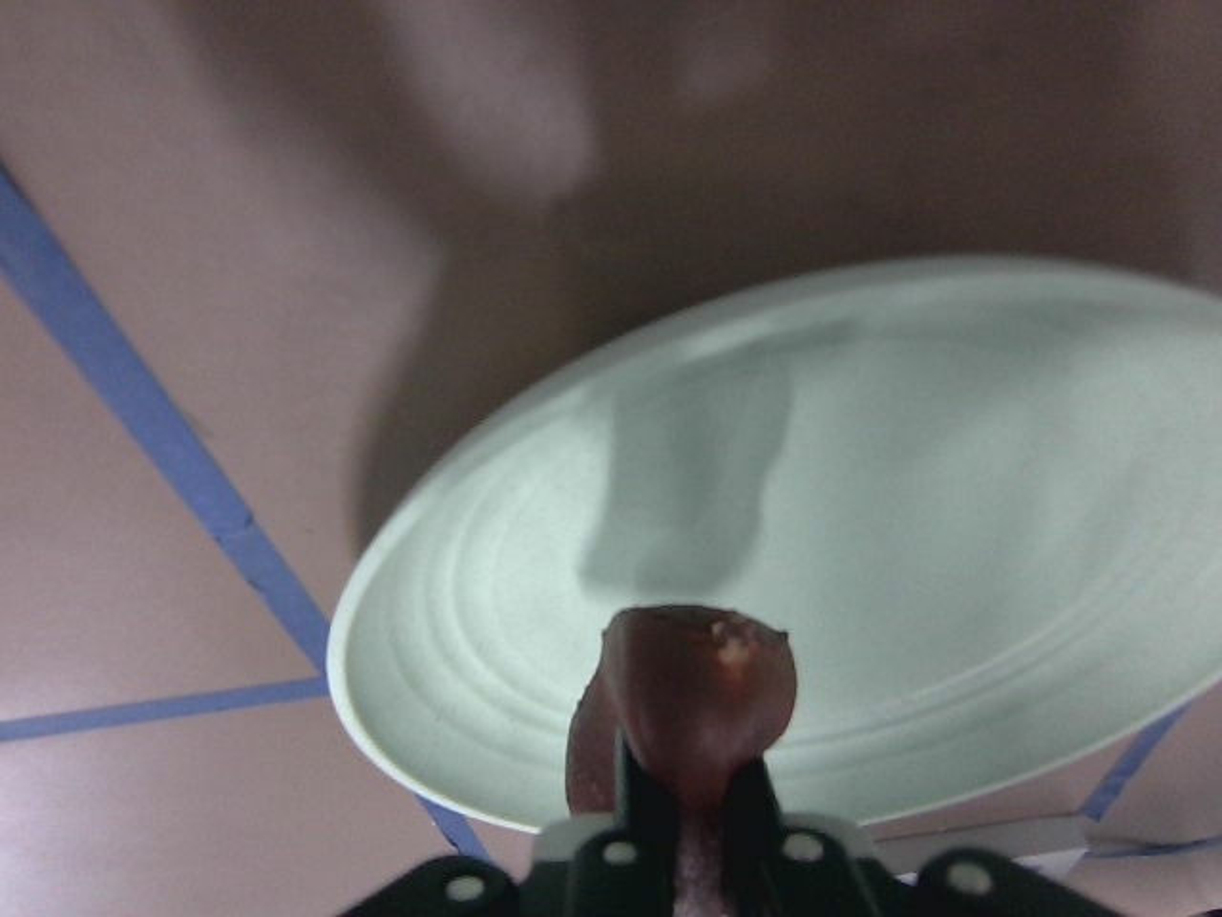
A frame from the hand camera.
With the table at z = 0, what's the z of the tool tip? 46 mm.
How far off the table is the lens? 108 mm.
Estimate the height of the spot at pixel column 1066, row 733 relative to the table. 19 mm.
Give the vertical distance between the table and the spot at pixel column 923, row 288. 26 mm.
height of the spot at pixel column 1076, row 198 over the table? 0 mm.
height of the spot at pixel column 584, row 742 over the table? 41 mm.
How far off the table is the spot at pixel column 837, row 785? 15 mm.
